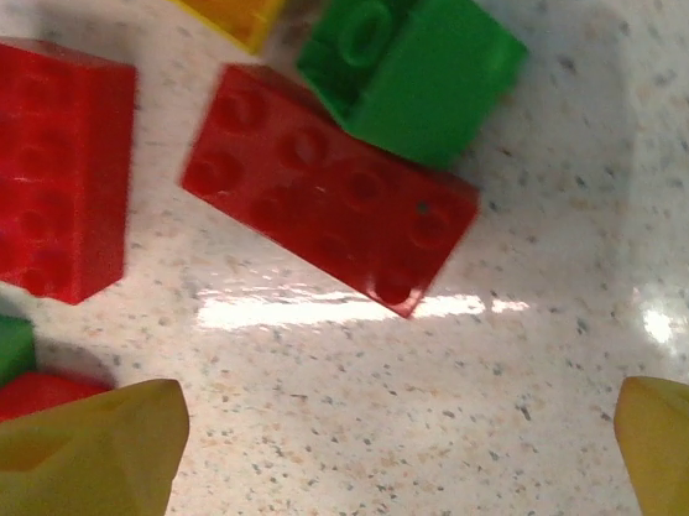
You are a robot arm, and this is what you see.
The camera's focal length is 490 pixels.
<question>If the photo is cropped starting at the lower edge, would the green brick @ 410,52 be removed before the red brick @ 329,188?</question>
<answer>no</answer>
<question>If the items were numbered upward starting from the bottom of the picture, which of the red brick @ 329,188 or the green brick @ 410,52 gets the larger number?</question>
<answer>the green brick</answer>
